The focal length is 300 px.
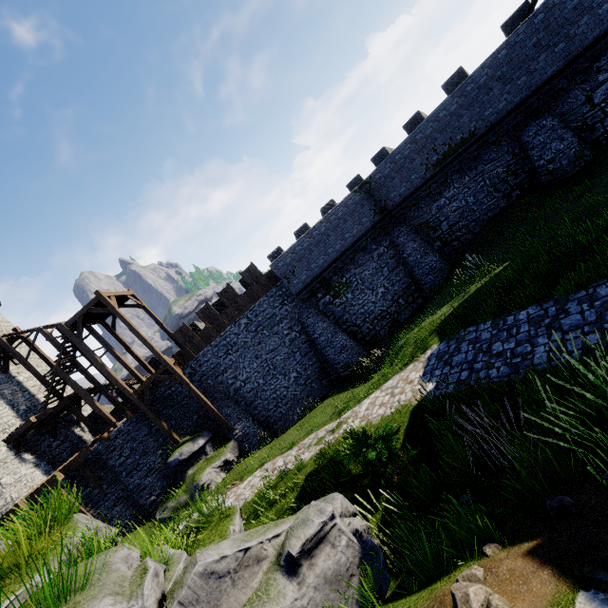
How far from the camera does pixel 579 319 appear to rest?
6.83 m

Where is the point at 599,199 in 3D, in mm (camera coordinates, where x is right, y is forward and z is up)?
(10282, 10562, 3614)

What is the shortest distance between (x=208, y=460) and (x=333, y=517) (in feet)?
56.6

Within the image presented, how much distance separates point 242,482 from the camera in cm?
1339

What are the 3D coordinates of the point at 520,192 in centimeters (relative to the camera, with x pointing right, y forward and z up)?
(1183, 1664, 611)

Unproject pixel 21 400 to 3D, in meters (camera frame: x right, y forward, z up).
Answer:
(-19.51, 20.98, -6.66)

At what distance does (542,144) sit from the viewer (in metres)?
14.5

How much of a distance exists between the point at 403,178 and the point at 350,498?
57.2 ft

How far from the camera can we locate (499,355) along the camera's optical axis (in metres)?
7.78

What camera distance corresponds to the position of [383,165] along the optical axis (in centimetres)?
1877

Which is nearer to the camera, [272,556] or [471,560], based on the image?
[471,560]

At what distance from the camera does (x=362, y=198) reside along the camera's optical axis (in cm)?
2005

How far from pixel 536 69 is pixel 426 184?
651cm

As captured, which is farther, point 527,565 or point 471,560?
point 471,560

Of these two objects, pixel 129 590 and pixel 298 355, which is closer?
pixel 129 590

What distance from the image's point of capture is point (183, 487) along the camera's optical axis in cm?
1780

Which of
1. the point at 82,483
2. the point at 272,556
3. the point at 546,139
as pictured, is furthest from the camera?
the point at 82,483

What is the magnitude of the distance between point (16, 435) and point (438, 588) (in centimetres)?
2376

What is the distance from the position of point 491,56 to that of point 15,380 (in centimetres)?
3472

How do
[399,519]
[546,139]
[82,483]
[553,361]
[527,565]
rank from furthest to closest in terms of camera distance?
1. [82,483]
2. [546,139]
3. [553,361]
4. [399,519]
5. [527,565]

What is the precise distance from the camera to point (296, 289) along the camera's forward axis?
2012cm

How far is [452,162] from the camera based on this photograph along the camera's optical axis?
1711 centimetres

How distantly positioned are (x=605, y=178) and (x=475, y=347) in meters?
9.65
